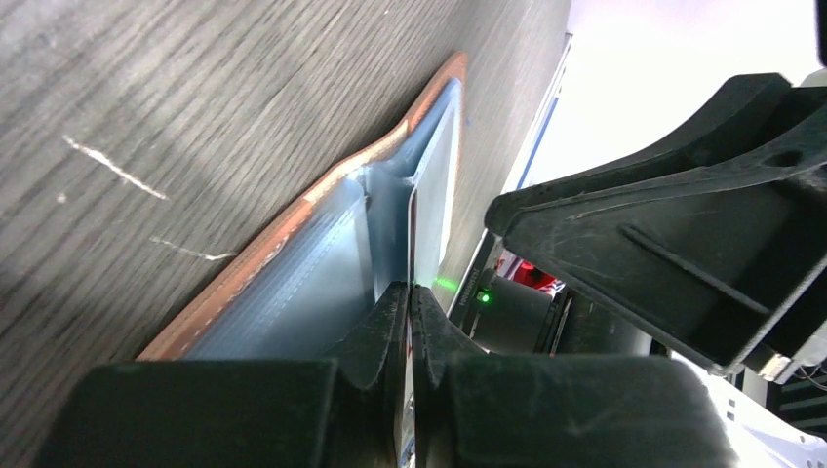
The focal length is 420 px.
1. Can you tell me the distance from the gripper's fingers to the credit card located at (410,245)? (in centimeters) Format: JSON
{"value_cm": 2.1}
